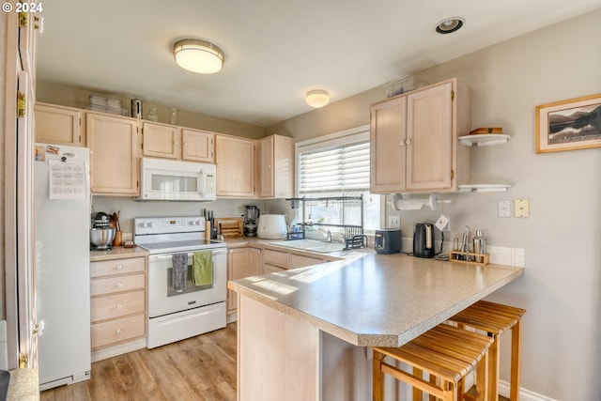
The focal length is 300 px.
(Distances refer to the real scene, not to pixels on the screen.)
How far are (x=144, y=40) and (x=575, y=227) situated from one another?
2.93 meters

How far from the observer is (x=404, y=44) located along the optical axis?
6.67ft

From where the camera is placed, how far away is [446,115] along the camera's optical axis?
195cm

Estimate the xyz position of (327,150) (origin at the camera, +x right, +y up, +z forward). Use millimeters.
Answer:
(303, 563, 3346)

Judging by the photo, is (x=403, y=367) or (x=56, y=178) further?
(x=56, y=178)

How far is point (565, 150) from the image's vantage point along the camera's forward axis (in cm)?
174

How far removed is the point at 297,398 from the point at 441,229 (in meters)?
1.56

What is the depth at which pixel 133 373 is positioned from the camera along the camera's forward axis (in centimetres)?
228

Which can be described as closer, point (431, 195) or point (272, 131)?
point (431, 195)

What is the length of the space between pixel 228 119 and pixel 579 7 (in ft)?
11.0

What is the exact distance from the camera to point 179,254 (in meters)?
2.79

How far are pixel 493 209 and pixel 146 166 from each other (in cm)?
298

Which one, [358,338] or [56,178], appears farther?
[56,178]

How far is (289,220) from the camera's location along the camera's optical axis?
3.81 meters

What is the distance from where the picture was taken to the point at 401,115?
2193 mm

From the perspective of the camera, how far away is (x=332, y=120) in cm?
324

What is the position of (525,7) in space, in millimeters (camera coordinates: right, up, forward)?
(1258, 1076, 1653)

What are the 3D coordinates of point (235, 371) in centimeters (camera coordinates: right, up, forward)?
(-50, -132, 228)

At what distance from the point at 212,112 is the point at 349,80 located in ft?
5.83

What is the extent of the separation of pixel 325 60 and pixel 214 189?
1826 millimetres

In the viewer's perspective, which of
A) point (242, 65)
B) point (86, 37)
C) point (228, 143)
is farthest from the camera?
point (228, 143)

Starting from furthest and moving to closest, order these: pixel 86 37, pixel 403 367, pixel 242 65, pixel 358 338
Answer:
pixel 242 65 > pixel 86 37 > pixel 403 367 > pixel 358 338

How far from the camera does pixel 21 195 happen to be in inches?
31.4
